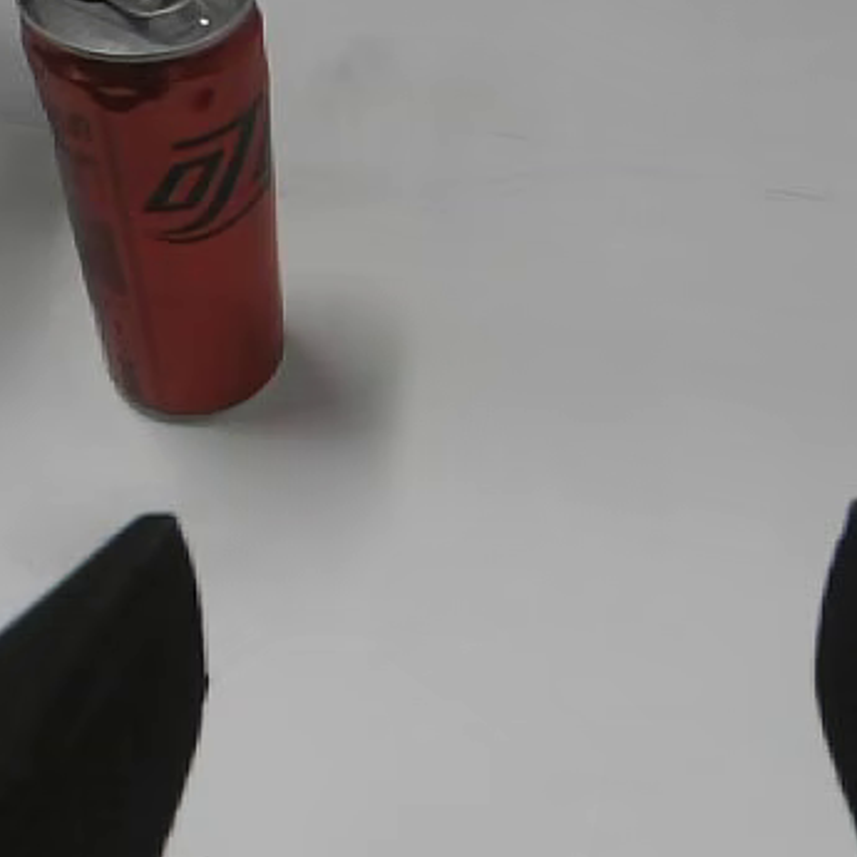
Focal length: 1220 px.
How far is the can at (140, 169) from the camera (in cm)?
30.4
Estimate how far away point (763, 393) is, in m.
0.40
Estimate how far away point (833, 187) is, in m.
0.47
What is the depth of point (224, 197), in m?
0.31
